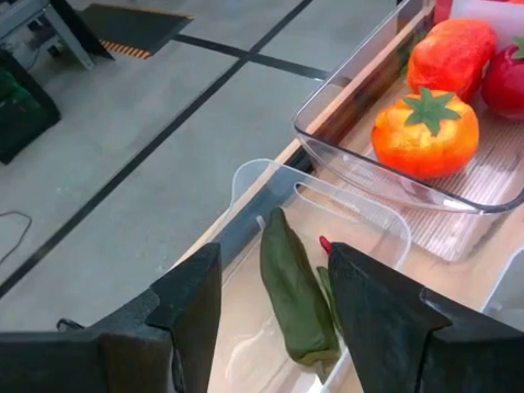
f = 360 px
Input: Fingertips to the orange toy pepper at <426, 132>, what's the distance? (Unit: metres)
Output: 0.224 m
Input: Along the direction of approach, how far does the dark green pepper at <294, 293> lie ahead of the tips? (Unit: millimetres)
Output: 124 mm
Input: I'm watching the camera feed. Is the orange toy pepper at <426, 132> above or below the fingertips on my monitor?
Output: above
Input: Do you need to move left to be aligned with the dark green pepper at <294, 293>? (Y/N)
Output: N
